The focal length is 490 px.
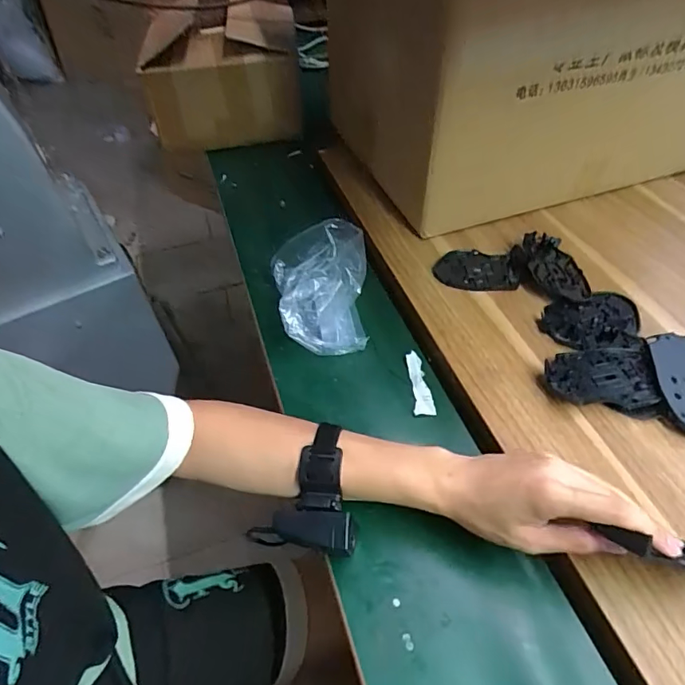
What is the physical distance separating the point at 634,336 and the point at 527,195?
324 millimetres

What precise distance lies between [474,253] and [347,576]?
1.352 ft

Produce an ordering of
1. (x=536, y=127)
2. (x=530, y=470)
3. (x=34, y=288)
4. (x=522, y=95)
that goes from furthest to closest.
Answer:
(x=34, y=288) → (x=536, y=127) → (x=522, y=95) → (x=530, y=470)

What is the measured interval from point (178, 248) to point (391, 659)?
164.4 cm

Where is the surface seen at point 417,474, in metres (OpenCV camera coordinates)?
(0.062, 0.109, 0.398)

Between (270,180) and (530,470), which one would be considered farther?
(270,180)

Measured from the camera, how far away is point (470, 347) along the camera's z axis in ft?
1.731

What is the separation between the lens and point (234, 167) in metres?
0.842

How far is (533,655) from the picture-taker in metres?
0.366

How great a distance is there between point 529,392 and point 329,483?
223mm

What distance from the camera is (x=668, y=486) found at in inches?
16.67

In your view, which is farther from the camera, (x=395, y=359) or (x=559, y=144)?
(x=559, y=144)

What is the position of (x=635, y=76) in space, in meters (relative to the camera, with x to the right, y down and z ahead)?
(0.351, -0.319, 0.582)

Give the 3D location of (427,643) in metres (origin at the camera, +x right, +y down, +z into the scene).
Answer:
(0.066, 0.234, 0.376)

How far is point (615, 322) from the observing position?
0.531 metres

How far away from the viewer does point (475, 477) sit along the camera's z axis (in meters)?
0.382

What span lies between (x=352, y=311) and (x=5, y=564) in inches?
15.29

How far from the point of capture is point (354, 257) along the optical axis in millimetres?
572

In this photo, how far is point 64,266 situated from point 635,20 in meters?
0.821

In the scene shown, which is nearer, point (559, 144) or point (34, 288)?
point (559, 144)

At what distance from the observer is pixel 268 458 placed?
42.2 centimetres

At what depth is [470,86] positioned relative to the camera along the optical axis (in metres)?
0.534

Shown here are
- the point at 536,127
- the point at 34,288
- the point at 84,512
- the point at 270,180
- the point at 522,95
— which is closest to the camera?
the point at 84,512
